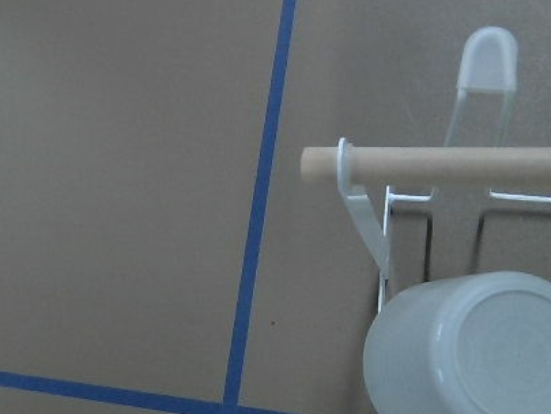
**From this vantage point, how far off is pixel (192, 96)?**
45.5 centimeters

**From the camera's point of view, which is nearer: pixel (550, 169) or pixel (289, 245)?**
pixel (550, 169)

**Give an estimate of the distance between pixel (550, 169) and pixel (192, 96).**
30.2 centimeters

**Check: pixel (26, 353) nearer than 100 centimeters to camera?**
yes

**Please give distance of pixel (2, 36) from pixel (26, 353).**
26.5 centimeters

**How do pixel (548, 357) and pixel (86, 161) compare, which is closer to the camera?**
pixel (548, 357)

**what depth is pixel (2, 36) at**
52.3 centimeters

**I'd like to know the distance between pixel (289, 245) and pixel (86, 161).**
17.1 centimeters

